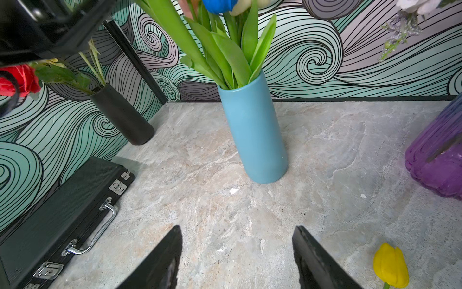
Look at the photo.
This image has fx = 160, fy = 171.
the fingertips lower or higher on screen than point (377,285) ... higher
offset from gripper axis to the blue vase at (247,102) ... right: 17 millimetres and up: 32 millimetres
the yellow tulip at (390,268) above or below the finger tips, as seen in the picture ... below
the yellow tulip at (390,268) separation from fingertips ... 251 millimetres
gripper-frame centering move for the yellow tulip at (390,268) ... right: 200 millimetres and down: 141 millimetres
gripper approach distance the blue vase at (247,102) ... 169 millimetres
